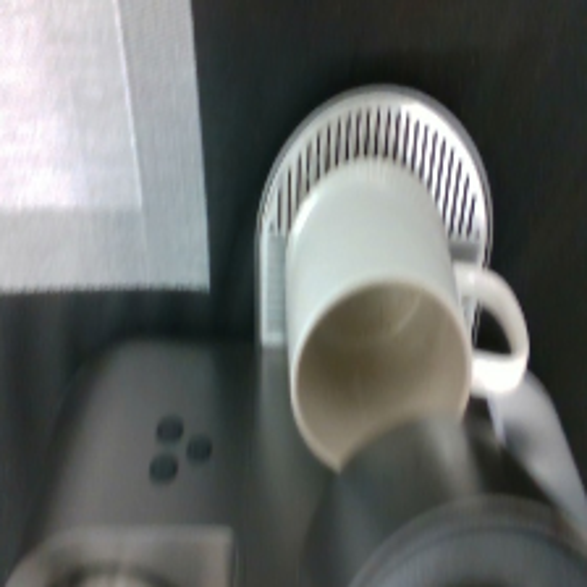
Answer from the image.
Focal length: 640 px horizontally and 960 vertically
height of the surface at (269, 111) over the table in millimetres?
approximately 0 mm
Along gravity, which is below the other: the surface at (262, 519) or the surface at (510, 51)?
the surface at (510, 51)
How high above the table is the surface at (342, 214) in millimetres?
approximately 57 mm
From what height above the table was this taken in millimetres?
approximately 371 mm
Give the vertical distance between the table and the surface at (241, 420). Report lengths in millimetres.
approximately 70 mm
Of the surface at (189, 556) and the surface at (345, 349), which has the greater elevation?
the surface at (189, 556)
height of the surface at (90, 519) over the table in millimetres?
approximately 125 mm
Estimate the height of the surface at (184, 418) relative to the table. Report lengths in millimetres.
approximately 69 mm
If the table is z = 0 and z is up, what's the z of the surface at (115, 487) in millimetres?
approximately 110 mm
